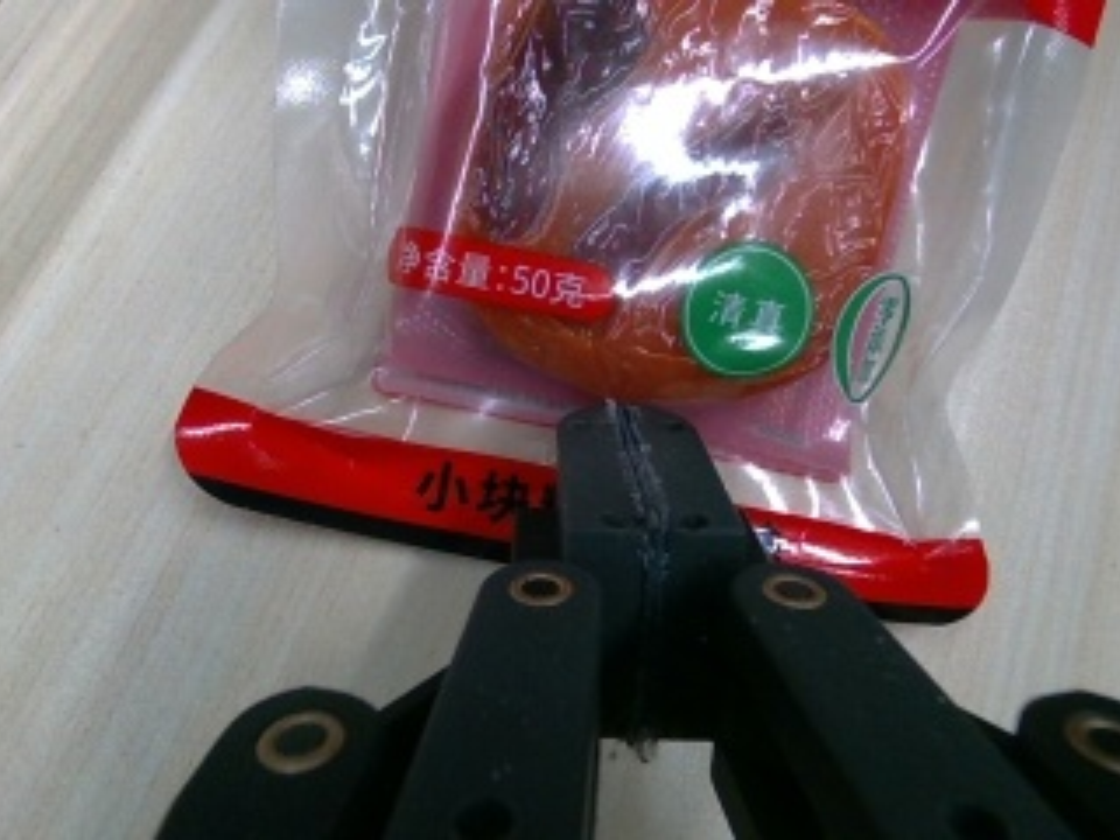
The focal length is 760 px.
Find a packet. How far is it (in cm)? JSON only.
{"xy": [680, 204], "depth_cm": 8.9}
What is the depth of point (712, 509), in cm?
7.6
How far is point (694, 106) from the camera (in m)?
0.090
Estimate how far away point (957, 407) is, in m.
0.125
